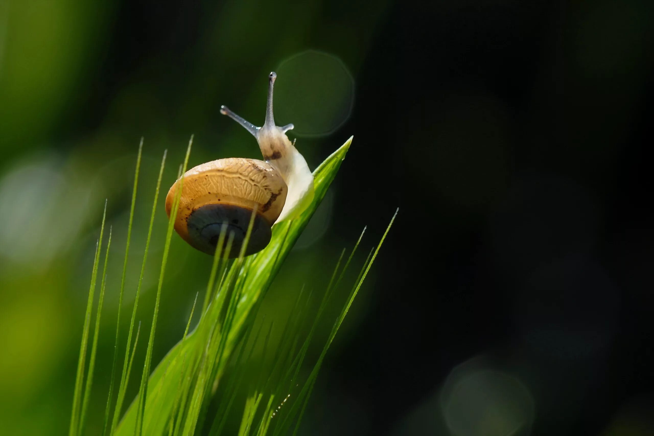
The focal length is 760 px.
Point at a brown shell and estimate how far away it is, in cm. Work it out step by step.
Location: (228, 189)
Endpoints: (165, 199), (284, 182)
Size in the image = sqrt((284 - 165)**2 + (199 - 182)**2) = 120 px
Physical size ~ 1.2 cm
Depth = focal length * physical size / size in the image = 760 * 1.2 / 120 = 7.6 cm
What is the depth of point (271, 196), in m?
0.077
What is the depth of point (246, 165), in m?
0.076
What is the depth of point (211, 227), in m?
0.076
